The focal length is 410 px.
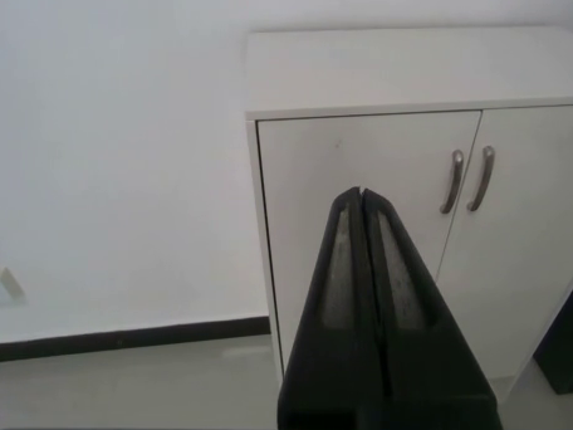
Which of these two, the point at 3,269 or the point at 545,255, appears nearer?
the point at 545,255

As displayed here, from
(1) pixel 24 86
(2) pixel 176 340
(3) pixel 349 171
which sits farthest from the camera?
(2) pixel 176 340

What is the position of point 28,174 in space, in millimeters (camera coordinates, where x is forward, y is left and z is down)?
(755, 442, -70)

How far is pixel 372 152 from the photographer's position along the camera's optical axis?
43.8cm

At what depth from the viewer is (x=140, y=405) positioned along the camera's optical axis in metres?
0.978

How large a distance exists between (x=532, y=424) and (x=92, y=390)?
3.376 ft

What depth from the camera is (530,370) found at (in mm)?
980

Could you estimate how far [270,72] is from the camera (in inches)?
18.79

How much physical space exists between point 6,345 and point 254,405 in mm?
602

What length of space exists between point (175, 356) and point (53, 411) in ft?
0.917

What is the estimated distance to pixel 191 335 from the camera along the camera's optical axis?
105.5 cm

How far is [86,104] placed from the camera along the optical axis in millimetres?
684

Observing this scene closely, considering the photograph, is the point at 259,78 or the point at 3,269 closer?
the point at 259,78

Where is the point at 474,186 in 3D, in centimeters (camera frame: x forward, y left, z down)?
(48.6, -23.0, -3.5)

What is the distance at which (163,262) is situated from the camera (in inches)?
35.63

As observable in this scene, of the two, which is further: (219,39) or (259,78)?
(219,39)

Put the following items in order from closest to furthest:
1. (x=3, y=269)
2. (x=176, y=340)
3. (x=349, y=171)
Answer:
(x=349, y=171) < (x=3, y=269) < (x=176, y=340)

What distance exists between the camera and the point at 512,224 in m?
0.533

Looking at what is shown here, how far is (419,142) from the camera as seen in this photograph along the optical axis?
1.434ft

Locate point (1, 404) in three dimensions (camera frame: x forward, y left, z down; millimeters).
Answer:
(1005, 650, 435)

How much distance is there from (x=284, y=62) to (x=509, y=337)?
0.619 metres

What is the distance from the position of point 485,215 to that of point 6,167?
77.2 centimetres

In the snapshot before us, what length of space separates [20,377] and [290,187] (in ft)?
3.164
